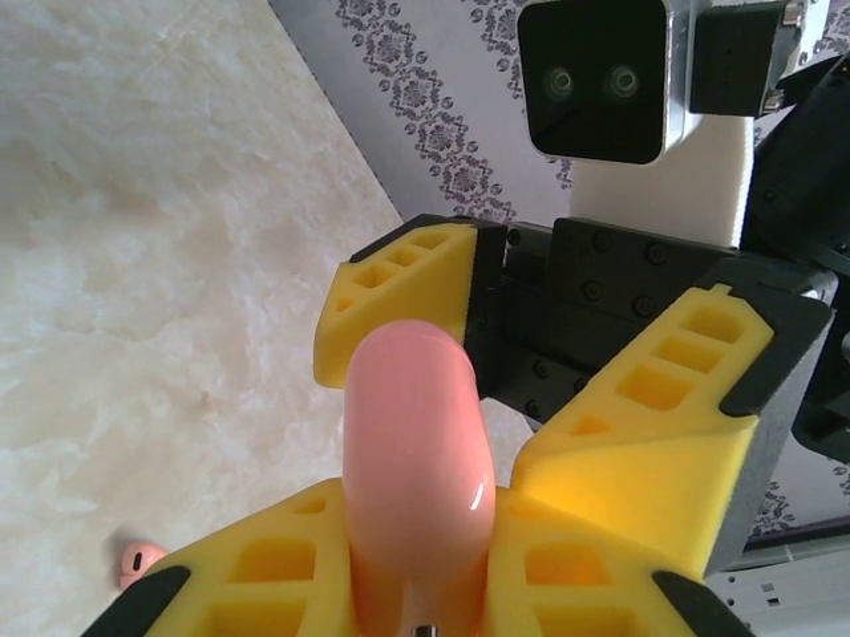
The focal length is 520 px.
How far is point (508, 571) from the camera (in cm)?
6.2
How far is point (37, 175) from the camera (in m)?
0.273
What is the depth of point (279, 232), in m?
0.423
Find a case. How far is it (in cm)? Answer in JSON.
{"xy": [412, 451], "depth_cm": 6.5}
